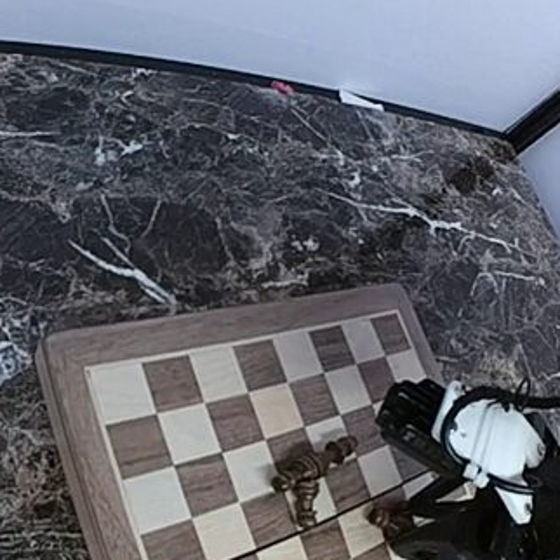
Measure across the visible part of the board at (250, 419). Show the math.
Actual size ≈ 14.3 cm
Edges: (219, 310), (285, 539)
Size in pixels = √((285 - 219)² + (539 - 310)²) = 238 px
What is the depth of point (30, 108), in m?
0.404
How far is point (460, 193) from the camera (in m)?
0.622
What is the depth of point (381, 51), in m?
0.584
